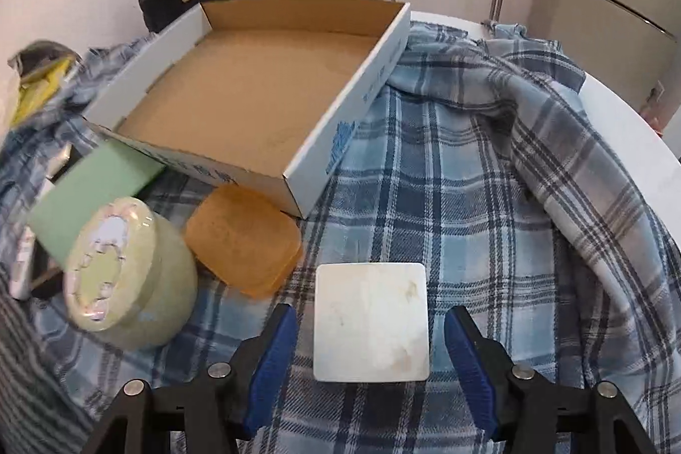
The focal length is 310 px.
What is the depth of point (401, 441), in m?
0.11
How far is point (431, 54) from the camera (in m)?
0.20
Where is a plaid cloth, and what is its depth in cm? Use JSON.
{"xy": [475, 168], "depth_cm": 17.0}
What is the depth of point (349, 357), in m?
0.11
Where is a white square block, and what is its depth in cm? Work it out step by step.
Location: (369, 327)
Edge pixels: (314, 322), (427, 322)
Size in pixels = 427 - 314 = 113 px
Actual size ≈ 4.4 cm
Distance = focal length × actual size / size in pixels = 310 × 4.4 / 113 = 12.1 cm
